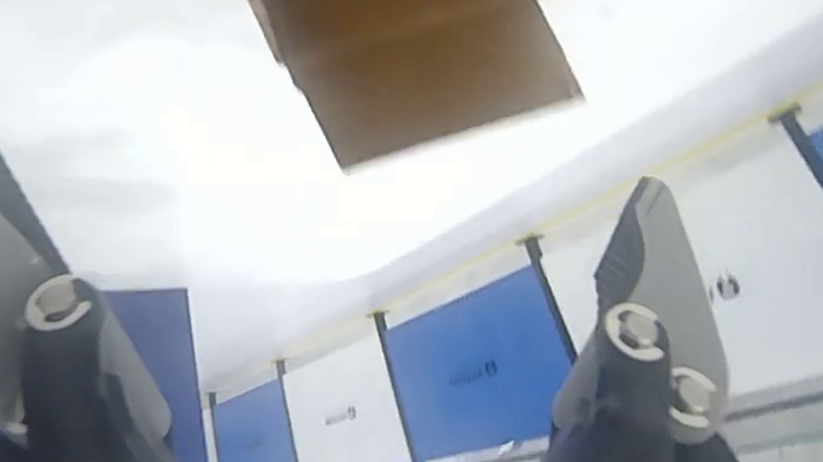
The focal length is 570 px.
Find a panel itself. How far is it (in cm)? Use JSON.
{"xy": [479, 369], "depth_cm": 364.2}
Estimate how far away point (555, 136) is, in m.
0.473
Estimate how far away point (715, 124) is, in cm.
257.4
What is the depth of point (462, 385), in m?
3.711
